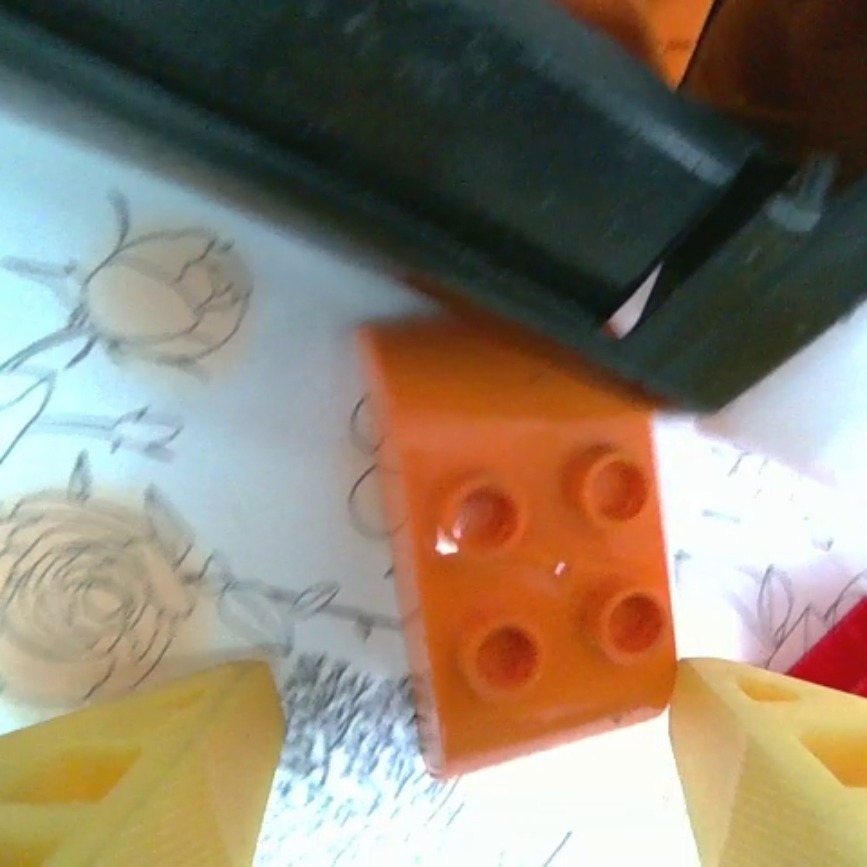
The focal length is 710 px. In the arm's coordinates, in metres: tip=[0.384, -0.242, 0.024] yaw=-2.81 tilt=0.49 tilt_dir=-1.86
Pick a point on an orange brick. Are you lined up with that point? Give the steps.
Orange brick: pixel (517, 483)
Going straight down, the gripper lands at: (471, 692)
Error right in the picture ≈ 0.004 m
Error up in the picture ≈ 0.029 m
Picture right, in the arm's axes = (cos(yaw), sin(yaw)) = (cos(-2.81), sin(-2.81)) = (-0.946, -0.326)
Picture up, in the arm's axes = (-sin(yaw), cos(yaw)) = (0.326, -0.946)
Move = error right · picture right + error up · picture up = 0.004 · (-0.946, -0.326) + 0.029 · (0.326, -0.946) = (0.006, -0.029) m
Target = tip + move = (0.384, -0.242) + (0.006, -0.029) = (0.390, -0.271) m
Distance to move = √(0.006² + (-0.029)²) = 0.030 m
Lined up (within 0.02 m)? 0.030 ≥ 0.02, so no
